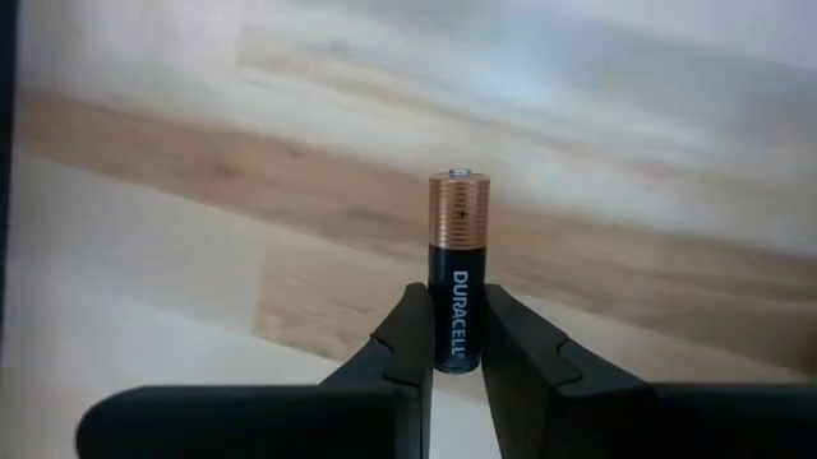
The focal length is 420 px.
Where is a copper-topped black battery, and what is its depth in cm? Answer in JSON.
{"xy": [457, 186], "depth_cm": 9.0}
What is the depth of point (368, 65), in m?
0.130
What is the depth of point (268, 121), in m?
0.139
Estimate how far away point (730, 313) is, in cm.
13.1
